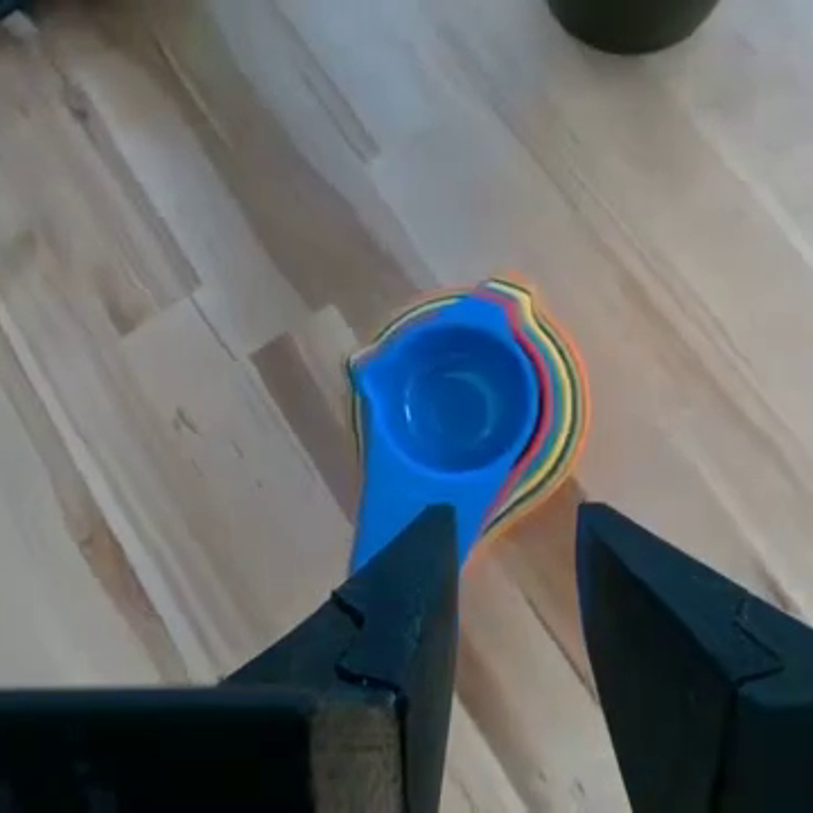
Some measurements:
- Which way is the blue cup located at (x=452, y=407) from the fingertips, left or right, and how far in mm? Just the number. Use signs: + is right.
= -12
- Determine if the end effector, advanced 80 millimeters along its pointing direction, would still be short of the blue cup located at (x=452, y=407). (Y/N)
= Y.
